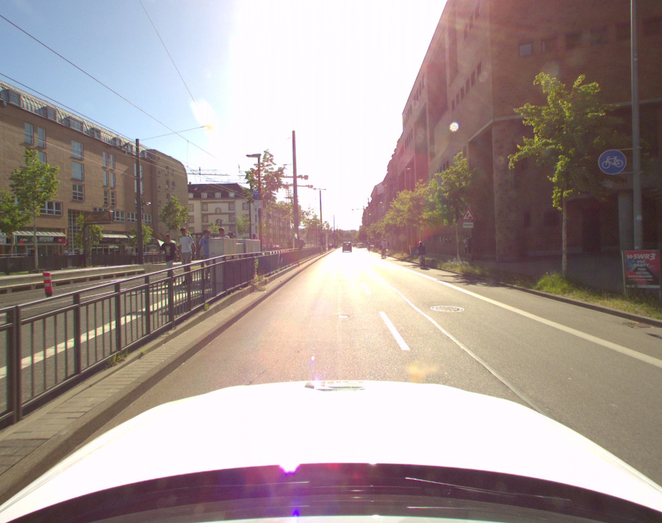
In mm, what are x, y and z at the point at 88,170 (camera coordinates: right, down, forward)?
(-33413, -12385, 49251)

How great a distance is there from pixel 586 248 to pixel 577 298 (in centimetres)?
1729

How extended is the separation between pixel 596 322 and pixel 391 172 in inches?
2524

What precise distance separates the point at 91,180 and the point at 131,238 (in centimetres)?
996

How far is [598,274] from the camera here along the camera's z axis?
14.0 m

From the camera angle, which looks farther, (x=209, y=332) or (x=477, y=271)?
(x=477, y=271)

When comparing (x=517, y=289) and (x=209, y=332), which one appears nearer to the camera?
(x=209, y=332)

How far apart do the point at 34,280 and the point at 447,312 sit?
1198cm

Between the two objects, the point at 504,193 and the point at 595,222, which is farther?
the point at 595,222

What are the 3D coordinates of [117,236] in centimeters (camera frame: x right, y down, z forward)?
(-3261, -385, 5518)

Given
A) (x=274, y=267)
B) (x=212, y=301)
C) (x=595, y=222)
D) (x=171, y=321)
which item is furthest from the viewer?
(x=595, y=222)

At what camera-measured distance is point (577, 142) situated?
9.87 m

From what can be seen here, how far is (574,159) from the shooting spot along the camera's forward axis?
35.4 ft

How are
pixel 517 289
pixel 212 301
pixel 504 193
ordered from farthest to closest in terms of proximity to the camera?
pixel 504 193, pixel 517 289, pixel 212 301

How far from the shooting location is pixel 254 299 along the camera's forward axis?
31.6 ft

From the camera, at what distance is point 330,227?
72893 millimetres

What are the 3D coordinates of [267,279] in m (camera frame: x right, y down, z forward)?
(-2.29, 0.63, 13.15)

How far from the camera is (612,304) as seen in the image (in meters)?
8.38

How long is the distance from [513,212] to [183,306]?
807 inches

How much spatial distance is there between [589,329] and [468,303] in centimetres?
309

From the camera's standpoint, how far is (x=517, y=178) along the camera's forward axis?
25.7 meters

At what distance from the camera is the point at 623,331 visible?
6.39 metres

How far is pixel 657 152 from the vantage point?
20025 millimetres
